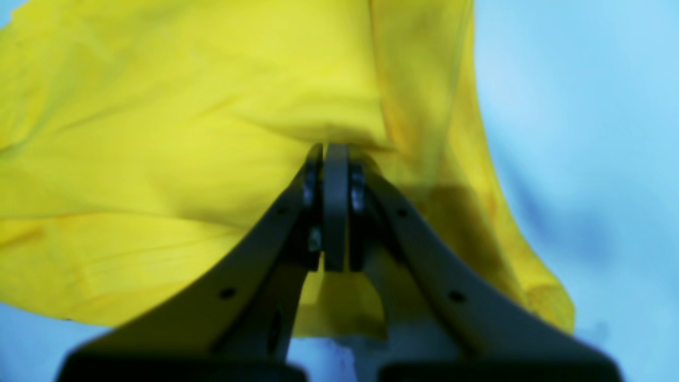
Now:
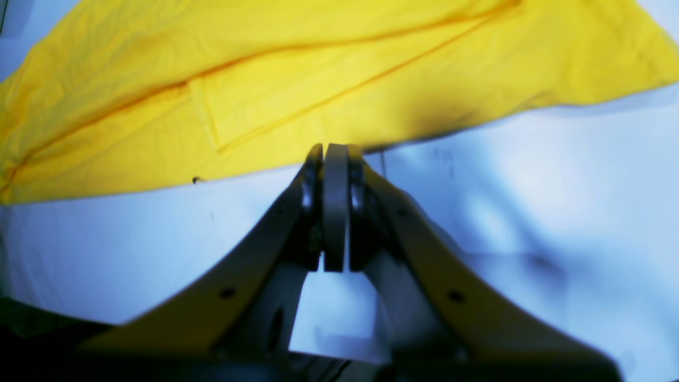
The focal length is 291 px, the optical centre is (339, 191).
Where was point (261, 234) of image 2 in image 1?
on the gripper
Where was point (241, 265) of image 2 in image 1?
on the gripper
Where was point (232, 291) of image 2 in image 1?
on the gripper
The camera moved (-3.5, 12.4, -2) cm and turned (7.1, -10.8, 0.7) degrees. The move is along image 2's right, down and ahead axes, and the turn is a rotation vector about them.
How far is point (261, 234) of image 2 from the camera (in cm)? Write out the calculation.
Same point in image 1: it moves with the camera, so can't triangulate
Estimated depth ~ 7.5 cm
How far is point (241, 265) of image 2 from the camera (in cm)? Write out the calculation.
Same point in image 1: it moves with the camera, so can't triangulate
Estimated depth ~ 6.5 cm
